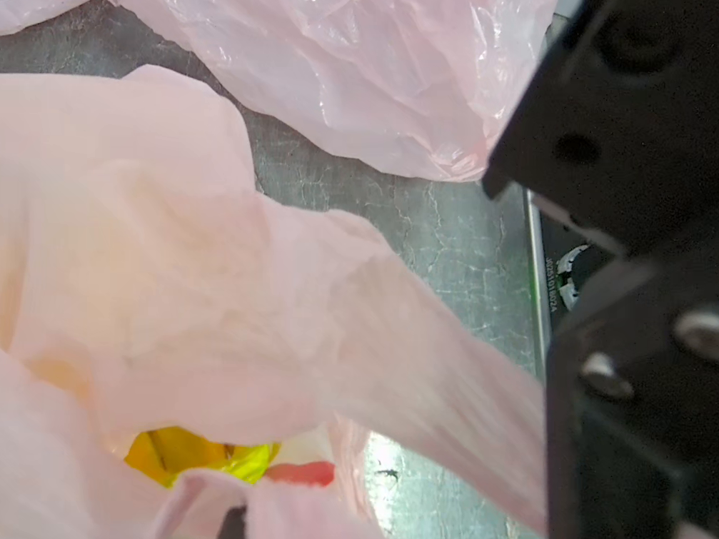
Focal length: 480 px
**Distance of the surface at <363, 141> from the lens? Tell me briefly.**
The camera sees the surface at <363, 141> at a depth of 14.1 in.

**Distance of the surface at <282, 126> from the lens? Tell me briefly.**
The camera sees the surface at <282, 126> at a depth of 14.9 in.

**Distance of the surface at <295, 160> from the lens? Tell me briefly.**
The camera sees the surface at <295, 160> at a depth of 14.6 in.

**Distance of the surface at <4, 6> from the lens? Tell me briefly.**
The camera sees the surface at <4, 6> at a depth of 11.0 in.

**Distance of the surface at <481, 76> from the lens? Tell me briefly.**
The camera sees the surface at <481, 76> at a depth of 12.2 in.

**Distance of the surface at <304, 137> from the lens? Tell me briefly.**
The camera sees the surface at <304, 137> at a depth of 14.1 in.

